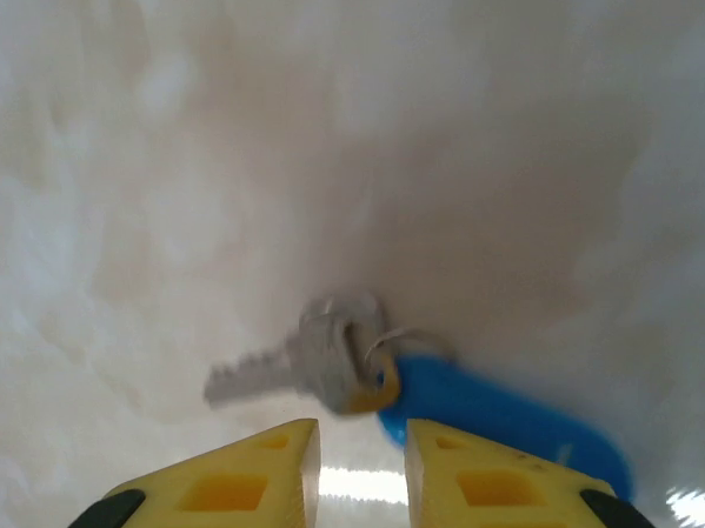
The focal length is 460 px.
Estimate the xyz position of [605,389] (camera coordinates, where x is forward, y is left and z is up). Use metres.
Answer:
(0.081, -0.045, -0.022)

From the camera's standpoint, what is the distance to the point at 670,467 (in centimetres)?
7.9

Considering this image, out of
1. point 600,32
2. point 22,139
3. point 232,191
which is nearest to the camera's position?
point 600,32

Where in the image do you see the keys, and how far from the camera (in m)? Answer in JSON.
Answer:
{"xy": [325, 362], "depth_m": 0.101}

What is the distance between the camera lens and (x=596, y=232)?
0.252 feet

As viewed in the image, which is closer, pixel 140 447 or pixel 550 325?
pixel 550 325

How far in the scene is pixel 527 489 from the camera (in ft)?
0.22

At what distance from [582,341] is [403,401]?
0.04 metres

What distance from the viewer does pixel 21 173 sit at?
12.6 cm

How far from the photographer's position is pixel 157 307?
4.61 inches

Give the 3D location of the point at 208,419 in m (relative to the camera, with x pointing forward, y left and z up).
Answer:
(0.118, 0.037, -0.040)

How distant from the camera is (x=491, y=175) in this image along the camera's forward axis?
0.266 feet

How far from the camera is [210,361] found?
4.48 inches

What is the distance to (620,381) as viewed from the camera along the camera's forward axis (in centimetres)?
8.0

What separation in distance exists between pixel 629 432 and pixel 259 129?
91mm

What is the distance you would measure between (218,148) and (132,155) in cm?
2.5

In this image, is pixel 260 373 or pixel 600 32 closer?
pixel 600 32
